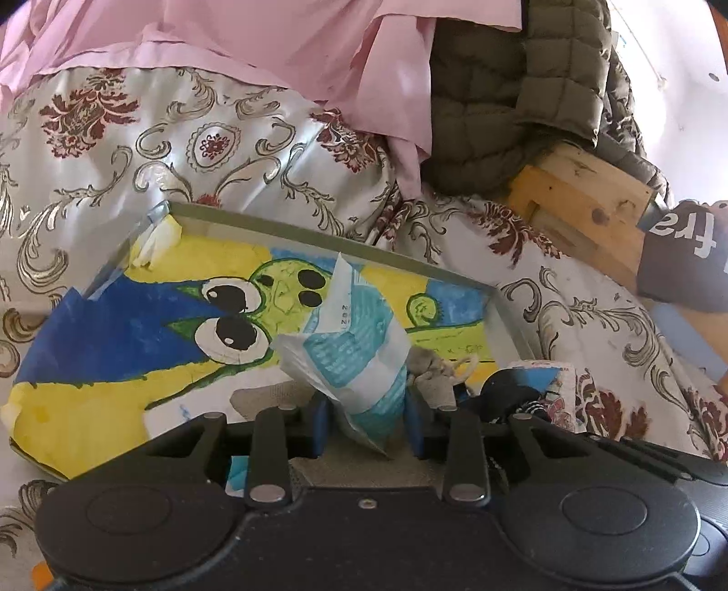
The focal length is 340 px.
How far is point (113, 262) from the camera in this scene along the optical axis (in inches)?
7.88

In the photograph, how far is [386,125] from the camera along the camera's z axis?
477 millimetres

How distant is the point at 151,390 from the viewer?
17.7cm

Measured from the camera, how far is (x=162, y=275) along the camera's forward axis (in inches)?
9.50

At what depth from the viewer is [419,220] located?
0.476 m

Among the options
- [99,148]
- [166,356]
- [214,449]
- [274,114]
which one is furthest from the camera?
[274,114]

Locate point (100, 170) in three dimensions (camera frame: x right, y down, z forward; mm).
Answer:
(-275, -147, 245)

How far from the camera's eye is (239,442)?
0.088 metres

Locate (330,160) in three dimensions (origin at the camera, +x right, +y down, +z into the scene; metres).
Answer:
(-0.047, -0.188, 0.389)

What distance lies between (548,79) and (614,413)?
47.1 centimetres

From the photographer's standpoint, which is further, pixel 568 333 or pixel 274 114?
pixel 274 114

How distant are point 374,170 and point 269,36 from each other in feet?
1.517

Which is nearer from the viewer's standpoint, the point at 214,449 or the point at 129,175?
the point at 214,449

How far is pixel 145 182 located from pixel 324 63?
54.1 centimetres

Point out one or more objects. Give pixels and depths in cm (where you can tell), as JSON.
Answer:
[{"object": "olive quilted jacket", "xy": [509, 91], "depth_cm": 45.8}, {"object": "shallow box", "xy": [318, 229]}, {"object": "shiny bedcover", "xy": [181, 150], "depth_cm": 30.0}, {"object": "soft packet", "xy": [352, 345], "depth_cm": 12.9}]

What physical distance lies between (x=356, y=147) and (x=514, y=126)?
0.263m

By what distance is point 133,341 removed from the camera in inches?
7.52

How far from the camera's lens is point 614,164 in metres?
0.456
